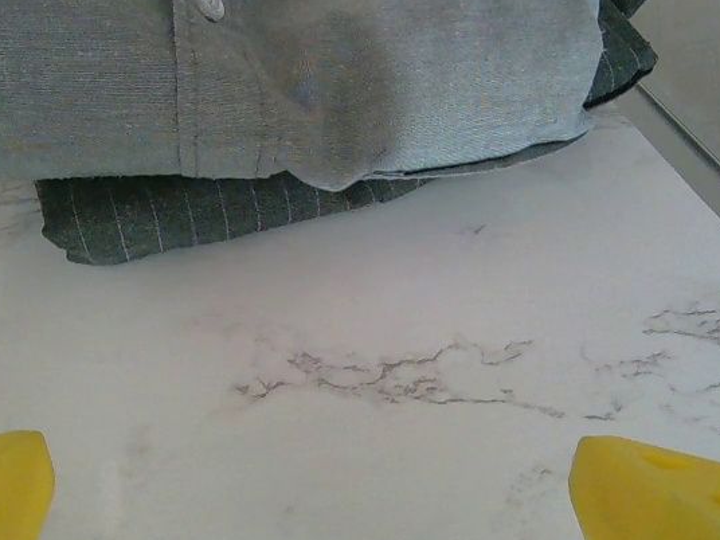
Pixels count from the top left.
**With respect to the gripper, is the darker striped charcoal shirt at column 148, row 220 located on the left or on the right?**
left

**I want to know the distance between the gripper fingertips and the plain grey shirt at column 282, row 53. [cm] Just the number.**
12.2

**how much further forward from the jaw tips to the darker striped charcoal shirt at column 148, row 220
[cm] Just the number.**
9.5

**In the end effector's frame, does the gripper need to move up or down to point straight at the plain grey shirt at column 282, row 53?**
up

